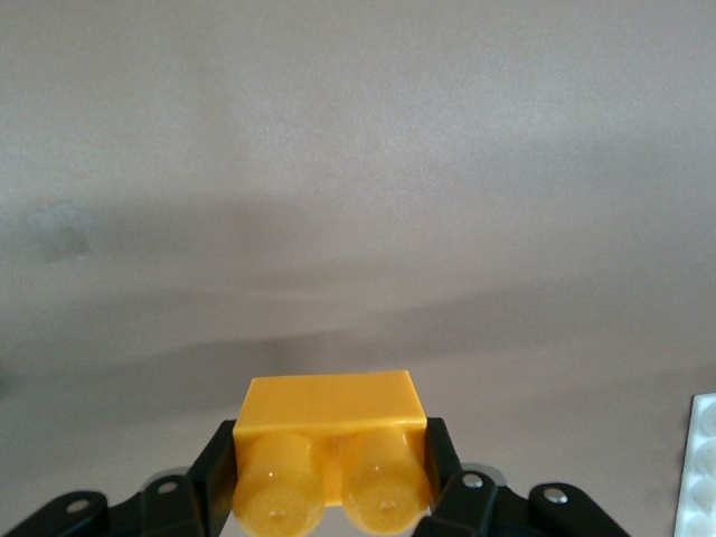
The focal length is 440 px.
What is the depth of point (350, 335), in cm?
25.8
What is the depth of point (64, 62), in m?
0.207
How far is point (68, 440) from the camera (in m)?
0.248
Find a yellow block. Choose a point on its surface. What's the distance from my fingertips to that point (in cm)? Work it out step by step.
Where the fingertips would meet: pixel (334, 437), depth ≈ 16.4 cm
Yellow block: pixel (321, 441), depth ≈ 13.4 cm
Forward = object depth - fingertip depth = 13.4 - 16.4 = -3.0 cm
Right of the fingertips ≈ -0.2 cm
Down from the fingertips ≈ -1.0 cm
Distance = √(forward² + right² + down²) = √((-3.0)² + (-0.2)² + (-1.0)²) = 3.2 cm
